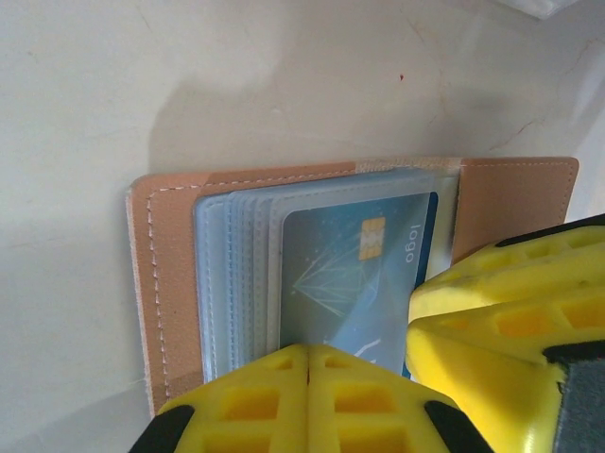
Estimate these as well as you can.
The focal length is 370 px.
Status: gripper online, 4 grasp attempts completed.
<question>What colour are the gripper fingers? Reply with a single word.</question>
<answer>Yellow</answer>
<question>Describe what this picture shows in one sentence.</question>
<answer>An open brown card holder with clear plastic sleeves and a blue chip card lies on a pale surface, with yellow gripper fingers reaching in from the bottom and right.</answer>
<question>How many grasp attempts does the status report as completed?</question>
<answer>The status reports 4 completed grasp attempts.</answer>
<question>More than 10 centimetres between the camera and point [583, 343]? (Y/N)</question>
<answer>N</answer>
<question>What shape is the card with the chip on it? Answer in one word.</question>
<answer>Rectangular</answer>
